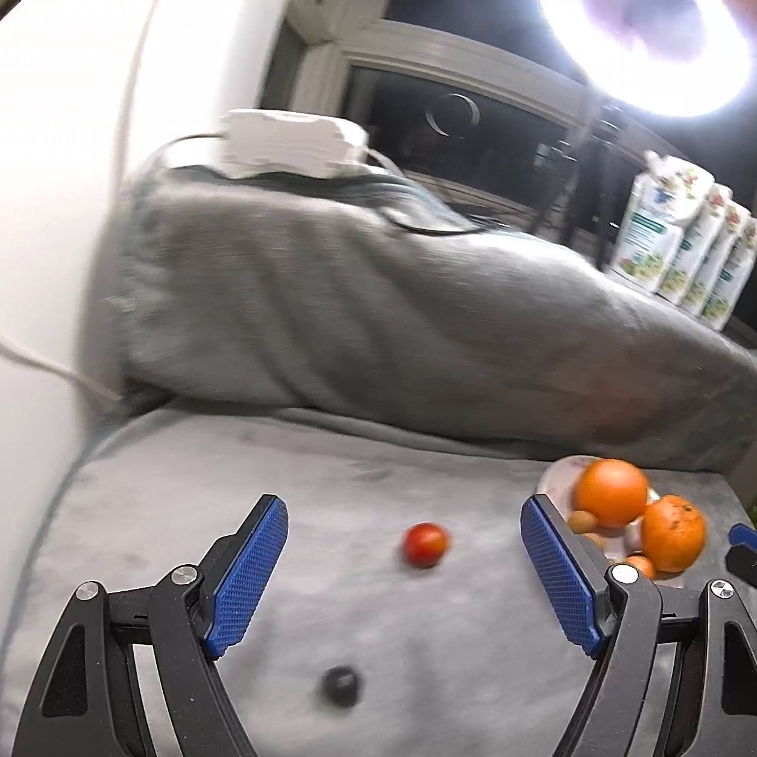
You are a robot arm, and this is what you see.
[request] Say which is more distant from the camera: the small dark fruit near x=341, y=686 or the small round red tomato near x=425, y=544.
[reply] the small round red tomato
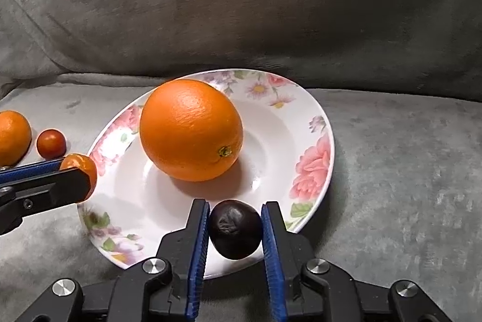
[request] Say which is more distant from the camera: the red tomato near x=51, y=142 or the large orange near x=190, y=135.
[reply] the red tomato
